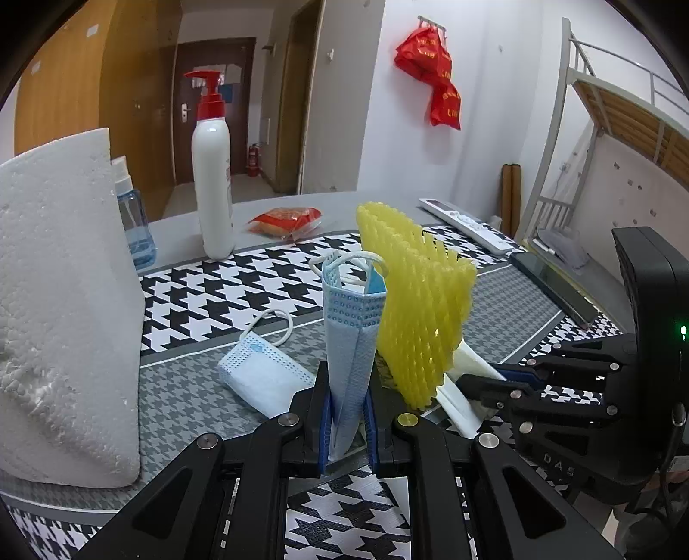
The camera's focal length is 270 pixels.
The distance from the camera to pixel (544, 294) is 0.292 meters.
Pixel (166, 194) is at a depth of 2.198 meters.
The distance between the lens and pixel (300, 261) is 0.272 meters.
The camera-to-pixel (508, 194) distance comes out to 1.823 meters.
